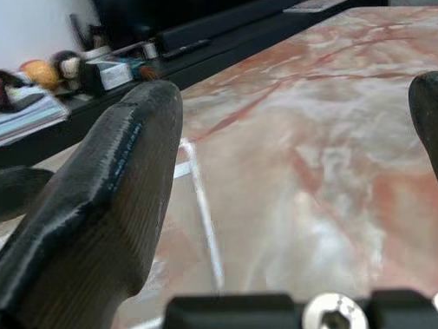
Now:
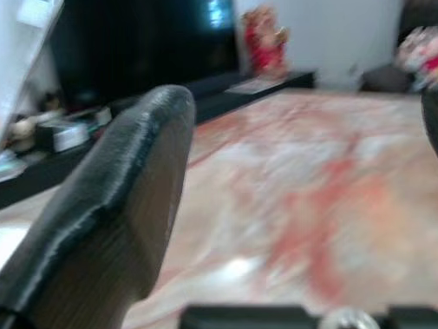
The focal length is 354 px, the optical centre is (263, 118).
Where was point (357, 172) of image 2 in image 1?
out of view
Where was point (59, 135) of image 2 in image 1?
[105, 73]
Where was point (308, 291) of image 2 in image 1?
out of view
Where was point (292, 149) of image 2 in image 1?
[380, 90]
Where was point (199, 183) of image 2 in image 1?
[242, 148]
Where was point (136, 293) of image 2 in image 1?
on the gripper
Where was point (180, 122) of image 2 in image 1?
on the gripper
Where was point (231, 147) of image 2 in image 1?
[289, 87]
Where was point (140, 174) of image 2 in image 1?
on the gripper
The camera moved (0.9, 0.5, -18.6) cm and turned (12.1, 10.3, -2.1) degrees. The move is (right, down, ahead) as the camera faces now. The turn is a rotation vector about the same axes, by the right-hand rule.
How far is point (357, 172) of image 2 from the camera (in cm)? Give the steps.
Match in image 1: out of view, so can't triangulate
Depth by eye ≈ 49.8 cm
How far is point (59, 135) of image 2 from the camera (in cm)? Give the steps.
Match in image 1: (105, 73)
Lens distortion: small
With the camera's turn undone = (105, 73) rotated by (-12.1, -10.3, 2.1) degrees = (23, 140)
Parallax in x = 23 - 59 = -36 px
Pixels from centre = 23 - 263 = -240 px
Depth = (focal length × move right - pixels from centre × move ahead) / parallax = (354 × 0.9 - (-240) × (-18.6)) / (-36) = (318.6 - 4464) / (-36) = -4145.4 / (-36) = 115.1 cm
